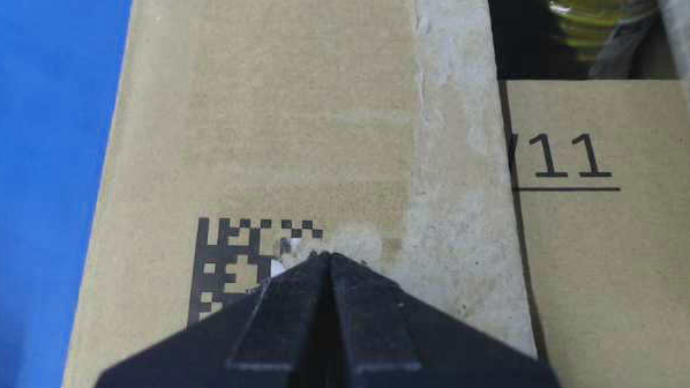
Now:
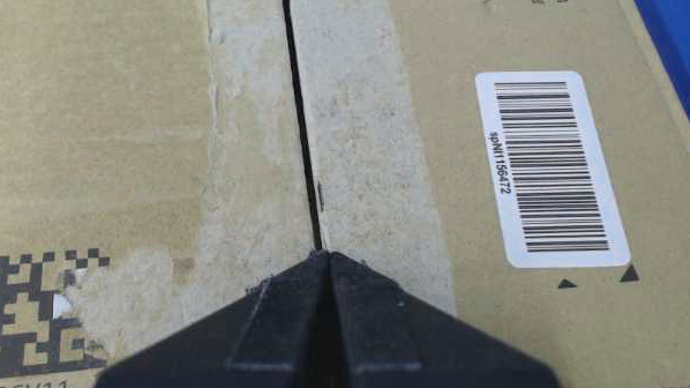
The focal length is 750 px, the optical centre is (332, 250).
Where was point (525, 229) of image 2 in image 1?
out of view
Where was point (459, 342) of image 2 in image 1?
on the gripper
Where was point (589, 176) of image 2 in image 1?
out of view
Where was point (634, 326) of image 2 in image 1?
out of view
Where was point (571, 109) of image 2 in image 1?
out of view
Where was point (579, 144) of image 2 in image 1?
out of view
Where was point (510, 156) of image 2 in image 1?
out of view
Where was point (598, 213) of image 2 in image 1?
out of view
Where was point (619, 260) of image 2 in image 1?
out of view
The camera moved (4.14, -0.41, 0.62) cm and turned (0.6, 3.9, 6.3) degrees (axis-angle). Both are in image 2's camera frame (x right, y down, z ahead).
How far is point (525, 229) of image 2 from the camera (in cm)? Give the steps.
Same point in image 1: out of view, so can't triangulate
Depth: about 18.7 cm
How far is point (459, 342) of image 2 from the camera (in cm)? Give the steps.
Same point in image 1: it moves with the camera, so can't triangulate
Depth: about 10.5 cm
